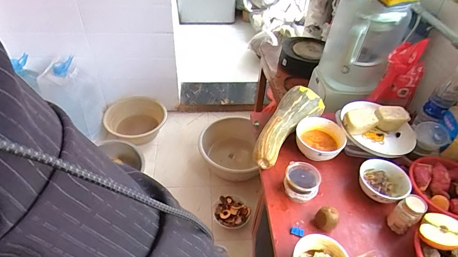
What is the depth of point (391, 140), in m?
0.796
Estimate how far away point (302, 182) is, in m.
0.701
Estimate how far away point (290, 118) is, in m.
0.783
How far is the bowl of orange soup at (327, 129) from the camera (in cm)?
83.8
